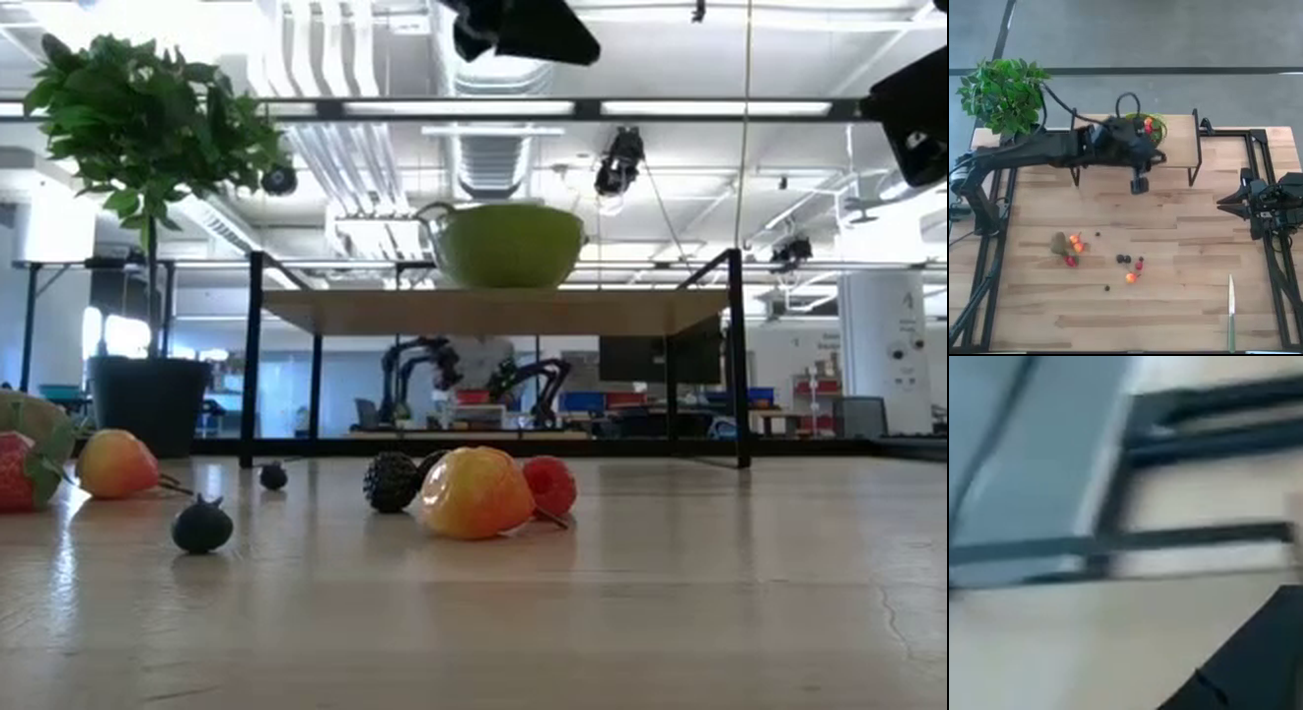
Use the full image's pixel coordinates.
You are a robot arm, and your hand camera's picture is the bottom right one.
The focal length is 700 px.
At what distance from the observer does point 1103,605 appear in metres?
0.36

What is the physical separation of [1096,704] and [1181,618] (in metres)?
0.05

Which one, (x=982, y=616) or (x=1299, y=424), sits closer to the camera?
(x=982, y=616)

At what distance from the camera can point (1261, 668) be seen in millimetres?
77

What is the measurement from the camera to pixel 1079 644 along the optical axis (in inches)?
13.81

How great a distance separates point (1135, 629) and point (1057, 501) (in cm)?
164.1

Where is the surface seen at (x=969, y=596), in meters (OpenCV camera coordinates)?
(-0.080, 0.033, 0.402)

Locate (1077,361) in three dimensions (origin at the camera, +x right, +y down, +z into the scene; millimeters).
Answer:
(-151, -567, 2372)

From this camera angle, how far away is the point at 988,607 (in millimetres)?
392

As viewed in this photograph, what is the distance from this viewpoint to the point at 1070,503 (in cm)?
194.4

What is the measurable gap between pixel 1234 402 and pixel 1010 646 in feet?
1.10

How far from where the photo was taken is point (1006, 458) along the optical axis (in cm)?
219.7

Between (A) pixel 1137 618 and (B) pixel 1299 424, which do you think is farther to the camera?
(B) pixel 1299 424

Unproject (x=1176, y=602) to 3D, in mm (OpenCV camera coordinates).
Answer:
(25, 33, 339)

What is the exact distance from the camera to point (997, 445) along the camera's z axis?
2255mm

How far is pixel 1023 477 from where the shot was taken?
210.1 centimetres

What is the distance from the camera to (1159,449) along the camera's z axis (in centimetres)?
61.9

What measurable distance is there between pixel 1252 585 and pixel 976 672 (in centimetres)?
14.3

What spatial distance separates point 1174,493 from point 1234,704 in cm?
53.5

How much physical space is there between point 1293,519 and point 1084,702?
0.26 m
